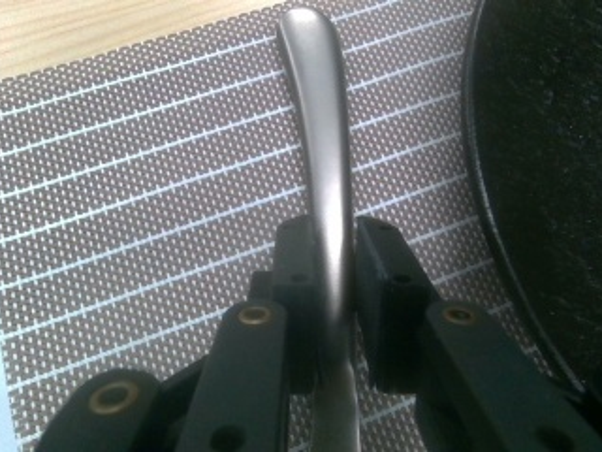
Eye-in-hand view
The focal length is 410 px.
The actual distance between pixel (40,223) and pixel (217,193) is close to 49 mm.
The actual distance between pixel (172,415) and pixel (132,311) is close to 50 mm.
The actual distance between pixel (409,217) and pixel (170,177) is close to 68 mm.
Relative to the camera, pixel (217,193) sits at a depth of 114 mm.
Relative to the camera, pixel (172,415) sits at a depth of 62 mm.
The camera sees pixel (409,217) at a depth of 115 mm.
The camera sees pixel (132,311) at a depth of 105 mm.
